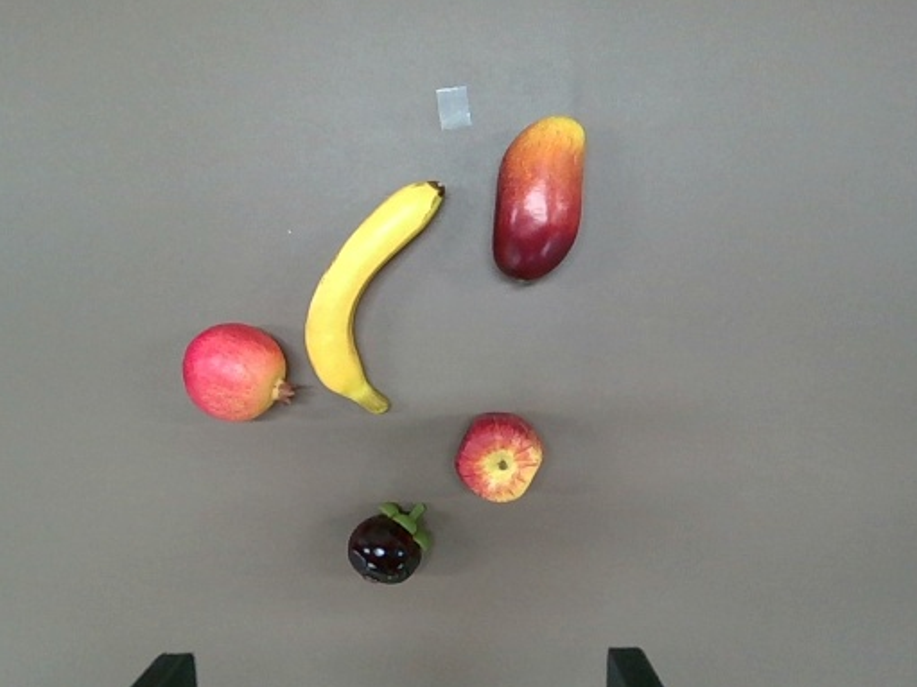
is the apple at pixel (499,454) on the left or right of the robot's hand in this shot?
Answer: Right.
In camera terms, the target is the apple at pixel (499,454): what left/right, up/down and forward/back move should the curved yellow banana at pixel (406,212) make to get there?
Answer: Right: 7.1 centimetres, down: 18.4 centimetres, forward: 1.2 centimetres.
